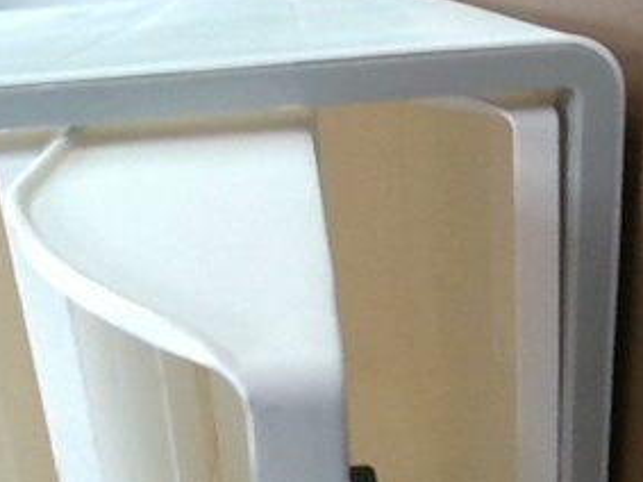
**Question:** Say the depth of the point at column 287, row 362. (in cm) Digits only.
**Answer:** 11.7

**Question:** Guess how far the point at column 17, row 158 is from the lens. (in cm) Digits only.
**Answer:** 22.1

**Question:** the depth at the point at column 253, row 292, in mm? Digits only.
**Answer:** 134

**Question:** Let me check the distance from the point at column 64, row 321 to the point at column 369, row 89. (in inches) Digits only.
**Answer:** 4.0

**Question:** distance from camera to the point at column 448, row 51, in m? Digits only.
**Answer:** 0.213

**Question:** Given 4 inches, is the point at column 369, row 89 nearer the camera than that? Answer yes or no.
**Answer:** No

